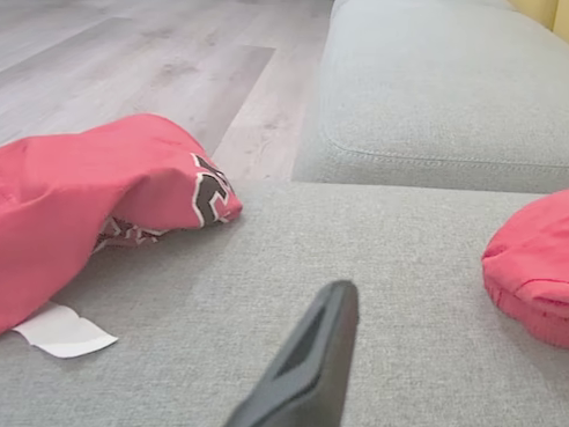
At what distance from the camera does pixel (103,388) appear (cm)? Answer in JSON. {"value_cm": 28.3}
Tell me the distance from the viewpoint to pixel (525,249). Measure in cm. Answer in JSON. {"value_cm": 26.7}
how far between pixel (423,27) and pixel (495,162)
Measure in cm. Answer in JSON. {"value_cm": 59.2}
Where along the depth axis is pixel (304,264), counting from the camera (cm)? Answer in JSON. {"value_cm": 35.7}
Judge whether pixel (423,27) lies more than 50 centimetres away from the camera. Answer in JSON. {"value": true}
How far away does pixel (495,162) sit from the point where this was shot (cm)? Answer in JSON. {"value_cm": 61.9}
